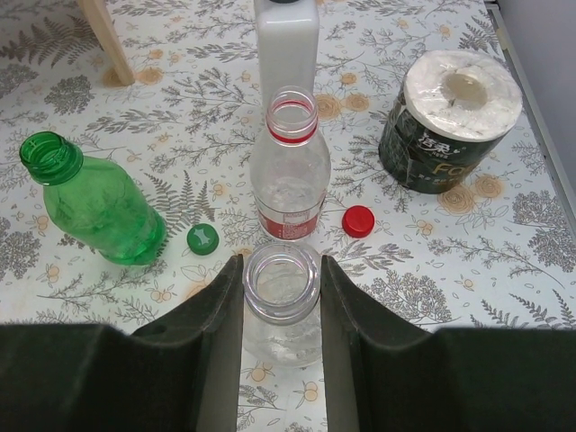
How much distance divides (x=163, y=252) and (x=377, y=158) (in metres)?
0.249

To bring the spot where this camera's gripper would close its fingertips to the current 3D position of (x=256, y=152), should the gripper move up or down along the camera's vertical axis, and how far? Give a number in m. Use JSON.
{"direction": "up", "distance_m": 0.067}

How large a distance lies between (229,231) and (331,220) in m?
0.105

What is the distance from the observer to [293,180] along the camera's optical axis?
240 mm

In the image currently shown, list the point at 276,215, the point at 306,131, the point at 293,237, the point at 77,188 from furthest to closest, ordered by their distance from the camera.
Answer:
1. the point at 293,237
2. the point at 276,215
3. the point at 77,188
4. the point at 306,131

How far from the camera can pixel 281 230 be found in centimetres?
31.0

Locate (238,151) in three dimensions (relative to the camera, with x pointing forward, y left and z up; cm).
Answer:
(39.7, 5.5, 7.7)

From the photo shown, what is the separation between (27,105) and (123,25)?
16.7 cm

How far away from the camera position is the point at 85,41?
0.468 metres

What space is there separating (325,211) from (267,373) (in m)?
0.164

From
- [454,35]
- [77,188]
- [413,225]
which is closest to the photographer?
[77,188]

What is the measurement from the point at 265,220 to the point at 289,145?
10.5 centimetres

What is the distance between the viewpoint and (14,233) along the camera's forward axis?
0.354m

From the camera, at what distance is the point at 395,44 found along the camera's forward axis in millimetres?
469

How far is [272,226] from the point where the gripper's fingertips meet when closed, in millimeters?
160

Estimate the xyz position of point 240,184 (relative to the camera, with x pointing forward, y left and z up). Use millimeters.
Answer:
(380, 51, 39)

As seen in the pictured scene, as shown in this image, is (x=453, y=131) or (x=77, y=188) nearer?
(x=77, y=188)

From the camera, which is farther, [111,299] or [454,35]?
[454,35]

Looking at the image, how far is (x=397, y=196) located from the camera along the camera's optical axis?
1.232ft

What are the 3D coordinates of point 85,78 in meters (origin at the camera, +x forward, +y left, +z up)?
(0.441, 0.255, 0.178)

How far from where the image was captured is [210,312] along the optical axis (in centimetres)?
8.7

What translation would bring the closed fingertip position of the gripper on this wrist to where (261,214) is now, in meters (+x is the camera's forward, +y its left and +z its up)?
(0.152, 0.021, 0.024)

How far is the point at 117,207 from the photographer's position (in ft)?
0.830

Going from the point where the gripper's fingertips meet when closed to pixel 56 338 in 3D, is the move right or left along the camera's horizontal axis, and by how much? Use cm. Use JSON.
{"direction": "left", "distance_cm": 2.1}

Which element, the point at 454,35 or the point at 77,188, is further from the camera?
the point at 454,35

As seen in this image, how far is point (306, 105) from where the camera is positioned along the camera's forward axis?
0.208m

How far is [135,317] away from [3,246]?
0.160 metres
